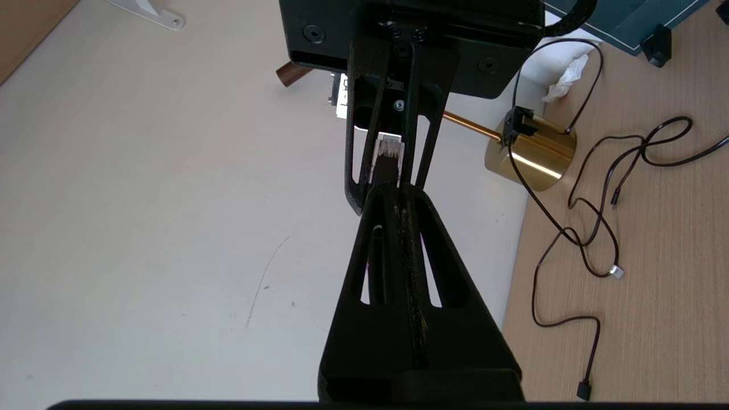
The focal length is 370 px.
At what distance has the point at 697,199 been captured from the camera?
0.368 meters

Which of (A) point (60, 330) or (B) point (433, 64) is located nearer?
(B) point (433, 64)

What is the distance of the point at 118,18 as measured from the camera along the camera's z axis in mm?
637

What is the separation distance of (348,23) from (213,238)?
46.4 cm

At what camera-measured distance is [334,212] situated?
60.3cm

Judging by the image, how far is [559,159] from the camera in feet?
1.979

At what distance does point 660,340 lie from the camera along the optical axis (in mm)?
346

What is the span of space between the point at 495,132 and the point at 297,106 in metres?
0.355

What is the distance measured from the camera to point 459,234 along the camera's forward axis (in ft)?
2.084

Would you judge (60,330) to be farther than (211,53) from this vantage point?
No

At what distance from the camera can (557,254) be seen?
1.791 feet

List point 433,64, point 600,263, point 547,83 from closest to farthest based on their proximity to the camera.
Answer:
point 433,64 → point 600,263 → point 547,83

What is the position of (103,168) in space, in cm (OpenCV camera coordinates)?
(-39.8, -6.3, 55.3)

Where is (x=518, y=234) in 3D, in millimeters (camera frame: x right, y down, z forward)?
(271, 43, 661)

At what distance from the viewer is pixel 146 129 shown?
58.5 centimetres

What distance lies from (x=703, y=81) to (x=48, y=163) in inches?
34.14

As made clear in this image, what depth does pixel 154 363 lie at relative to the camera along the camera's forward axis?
1.592 feet

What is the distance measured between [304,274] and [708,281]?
464mm

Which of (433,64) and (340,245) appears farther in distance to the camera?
(340,245)

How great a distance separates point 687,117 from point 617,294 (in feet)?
0.717

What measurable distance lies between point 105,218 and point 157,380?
242 mm

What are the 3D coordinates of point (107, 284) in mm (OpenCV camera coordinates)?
(-359, 103, 505)

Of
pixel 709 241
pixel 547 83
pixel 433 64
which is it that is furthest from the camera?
pixel 547 83
